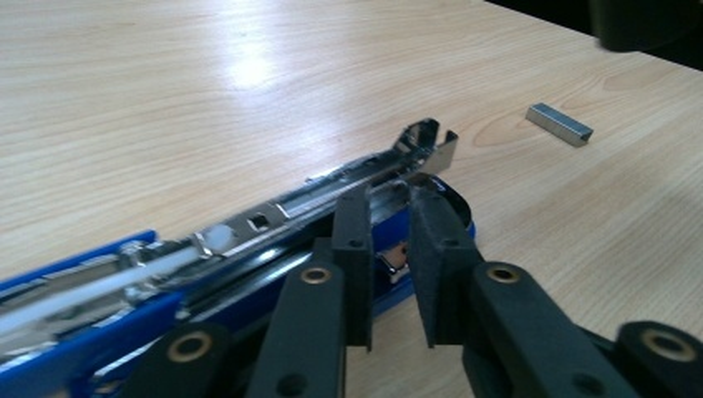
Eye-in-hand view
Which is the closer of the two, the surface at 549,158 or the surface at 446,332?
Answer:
The surface at 446,332
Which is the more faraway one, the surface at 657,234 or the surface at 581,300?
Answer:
The surface at 657,234
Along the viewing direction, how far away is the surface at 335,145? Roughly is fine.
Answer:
0.19 m
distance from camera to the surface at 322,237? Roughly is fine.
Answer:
0.09 m
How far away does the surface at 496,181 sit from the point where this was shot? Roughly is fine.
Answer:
0.17 m
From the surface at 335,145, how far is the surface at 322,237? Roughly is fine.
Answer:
0.11 m
